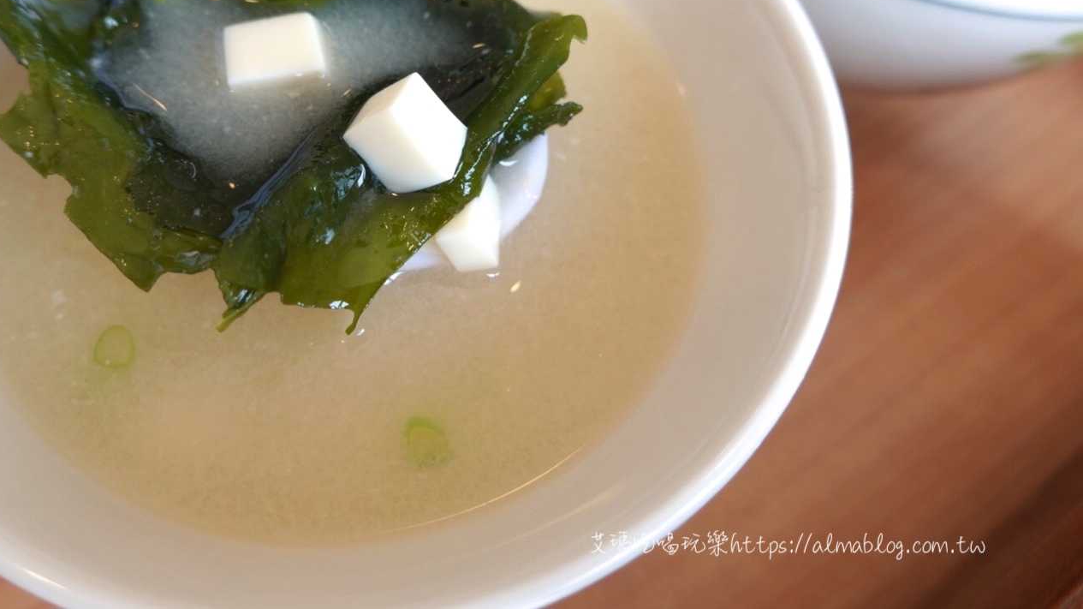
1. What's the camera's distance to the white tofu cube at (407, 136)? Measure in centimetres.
11.2 cm
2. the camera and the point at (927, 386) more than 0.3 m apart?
no
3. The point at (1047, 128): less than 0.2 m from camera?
yes
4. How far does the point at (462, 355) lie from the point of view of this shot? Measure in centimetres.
12.5 cm
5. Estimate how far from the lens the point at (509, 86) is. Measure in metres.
0.125 m
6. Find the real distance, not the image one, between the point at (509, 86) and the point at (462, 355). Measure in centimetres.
2.9 cm
